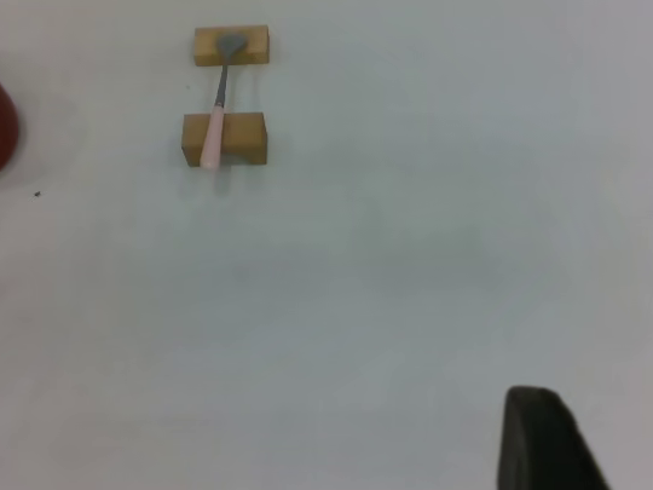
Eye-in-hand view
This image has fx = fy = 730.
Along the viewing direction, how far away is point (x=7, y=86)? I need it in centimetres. ~61.4 centimetres
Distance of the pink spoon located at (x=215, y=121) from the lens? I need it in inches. ~21.2 inches
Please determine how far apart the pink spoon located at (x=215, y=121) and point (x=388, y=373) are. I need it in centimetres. ~22.0 centimetres
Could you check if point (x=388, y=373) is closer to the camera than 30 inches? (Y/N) Y
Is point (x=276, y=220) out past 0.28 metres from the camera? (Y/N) Y
